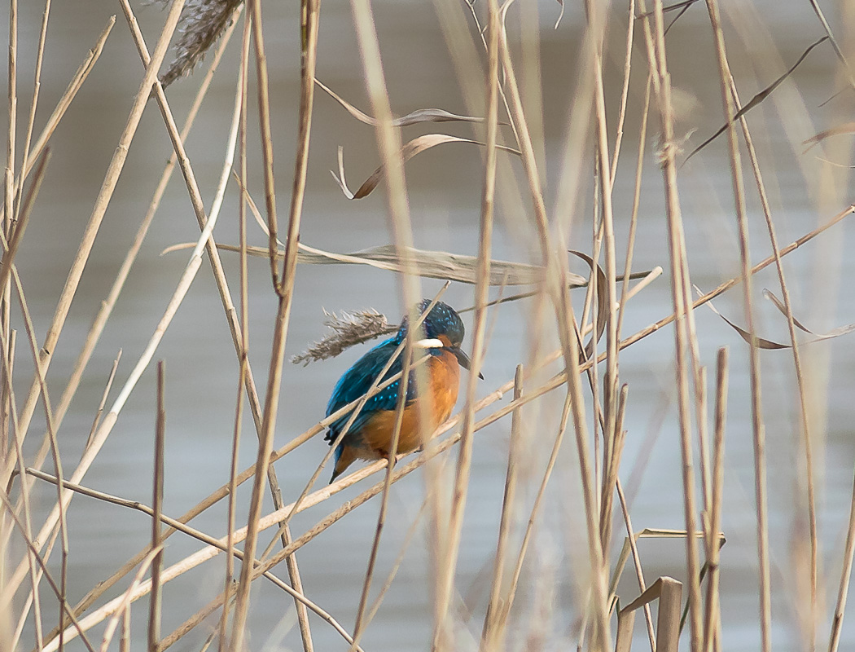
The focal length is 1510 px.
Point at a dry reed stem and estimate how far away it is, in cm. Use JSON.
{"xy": [797, 354], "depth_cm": 93.4}
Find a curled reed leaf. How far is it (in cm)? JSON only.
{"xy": [421, 262], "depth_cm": 93.8}
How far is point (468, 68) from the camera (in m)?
0.894
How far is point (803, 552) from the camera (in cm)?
93.8
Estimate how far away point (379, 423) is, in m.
1.389
